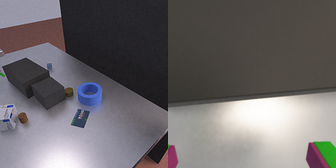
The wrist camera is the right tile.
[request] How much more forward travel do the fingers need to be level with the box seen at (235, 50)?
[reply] 1.9 cm ahead.
